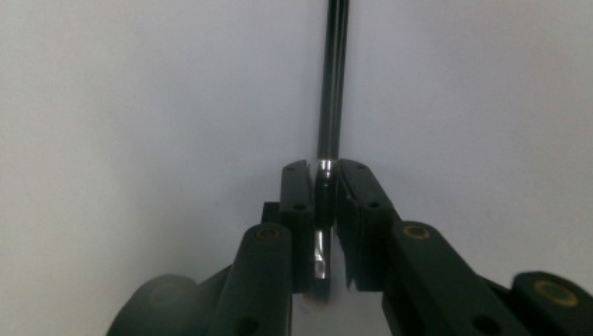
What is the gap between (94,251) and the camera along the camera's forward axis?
11.3cm

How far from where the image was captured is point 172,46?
111 millimetres

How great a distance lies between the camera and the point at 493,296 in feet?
0.16

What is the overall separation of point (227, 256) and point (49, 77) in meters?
0.10

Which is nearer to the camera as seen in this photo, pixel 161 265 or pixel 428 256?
pixel 428 256

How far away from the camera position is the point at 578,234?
0.10m

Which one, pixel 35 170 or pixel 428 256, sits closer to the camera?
pixel 428 256

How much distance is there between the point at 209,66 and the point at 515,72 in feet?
0.36

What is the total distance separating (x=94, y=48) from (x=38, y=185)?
2.20 inches

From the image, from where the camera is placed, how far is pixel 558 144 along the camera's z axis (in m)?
0.10

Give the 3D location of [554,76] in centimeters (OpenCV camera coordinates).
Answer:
(9.0, -3.2, 10.5)

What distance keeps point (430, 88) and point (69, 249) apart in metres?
0.14

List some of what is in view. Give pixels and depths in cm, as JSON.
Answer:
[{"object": "dark brush", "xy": [332, 90], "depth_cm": 10.4}]

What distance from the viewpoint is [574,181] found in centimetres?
10.4

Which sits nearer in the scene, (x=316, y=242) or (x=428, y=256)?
(x=428, y=256)

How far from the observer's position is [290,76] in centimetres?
10.9

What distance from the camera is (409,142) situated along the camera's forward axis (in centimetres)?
10.7

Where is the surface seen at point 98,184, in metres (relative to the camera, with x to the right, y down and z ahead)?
(-0.074, 0.006, 0.113)
